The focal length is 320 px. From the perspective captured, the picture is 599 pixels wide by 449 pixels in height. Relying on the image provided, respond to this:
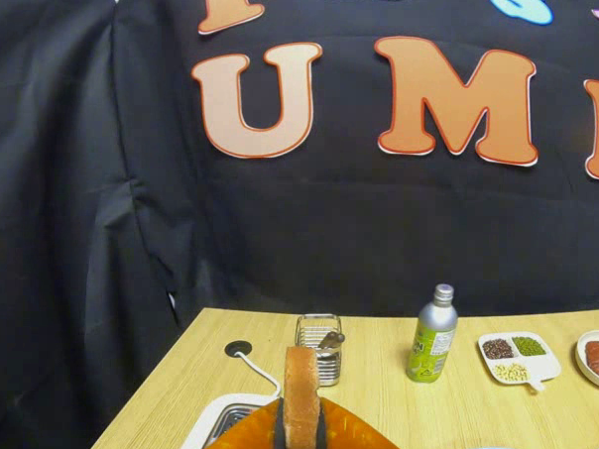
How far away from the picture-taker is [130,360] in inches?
30.02

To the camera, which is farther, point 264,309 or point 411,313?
point 264,309

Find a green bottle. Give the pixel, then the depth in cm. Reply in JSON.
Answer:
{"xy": [431, 335], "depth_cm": 43.0}

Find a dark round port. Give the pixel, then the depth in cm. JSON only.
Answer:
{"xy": [238, 348], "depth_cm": 57.5}

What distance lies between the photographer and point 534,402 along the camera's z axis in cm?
35.3

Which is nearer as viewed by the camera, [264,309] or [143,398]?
[143,398]

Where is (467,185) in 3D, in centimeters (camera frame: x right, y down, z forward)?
(36.2, -10.8, 63.9)

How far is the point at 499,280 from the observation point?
67.4 centimetres

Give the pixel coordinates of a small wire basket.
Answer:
[320, 346]

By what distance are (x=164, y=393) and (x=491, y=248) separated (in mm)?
758

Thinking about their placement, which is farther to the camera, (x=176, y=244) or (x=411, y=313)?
(x=176, y=244)

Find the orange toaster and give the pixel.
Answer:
(228, 418)

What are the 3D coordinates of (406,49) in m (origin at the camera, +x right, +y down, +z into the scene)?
(0.220, -0.439, 0.569)

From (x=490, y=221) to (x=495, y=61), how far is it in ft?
1.388

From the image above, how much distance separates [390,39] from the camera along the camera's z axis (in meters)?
0.570

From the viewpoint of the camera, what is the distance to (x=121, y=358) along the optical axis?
0.732m

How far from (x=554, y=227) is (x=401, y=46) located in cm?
58.3

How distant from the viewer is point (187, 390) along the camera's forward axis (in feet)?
1.471

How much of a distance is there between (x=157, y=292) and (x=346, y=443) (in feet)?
3.014

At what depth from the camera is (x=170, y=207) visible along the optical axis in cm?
87.3

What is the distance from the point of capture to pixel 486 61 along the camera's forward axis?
1.729 ft

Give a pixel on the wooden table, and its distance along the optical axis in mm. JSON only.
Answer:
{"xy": [412, 415], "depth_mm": 384}
